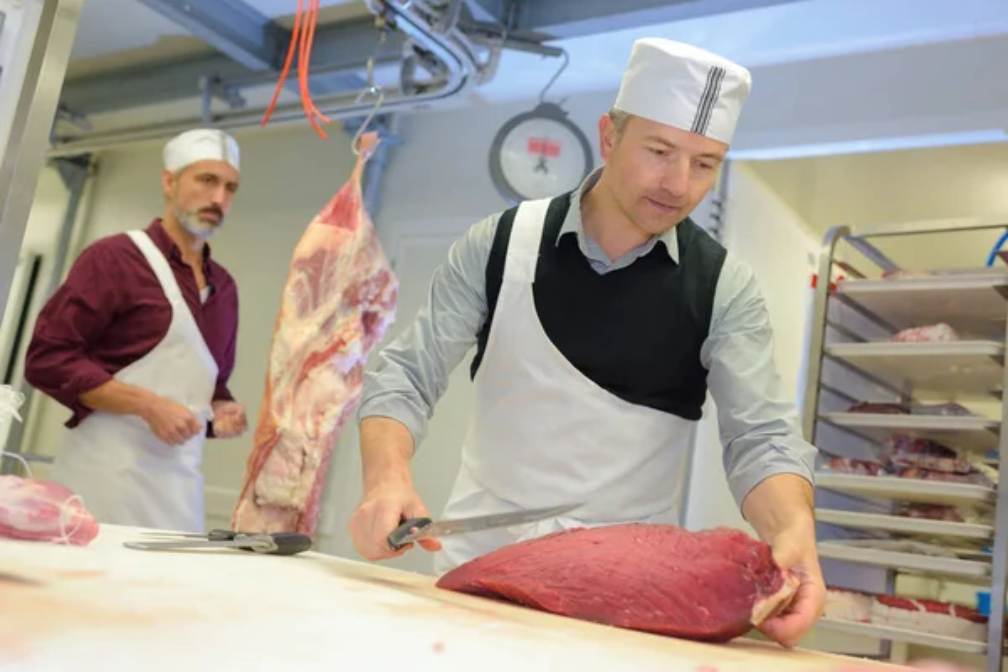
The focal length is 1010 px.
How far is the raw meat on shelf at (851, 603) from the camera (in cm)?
345.1
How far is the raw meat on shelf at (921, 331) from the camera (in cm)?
352.3
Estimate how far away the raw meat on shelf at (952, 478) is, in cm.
349.2
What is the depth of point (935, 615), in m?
3.254
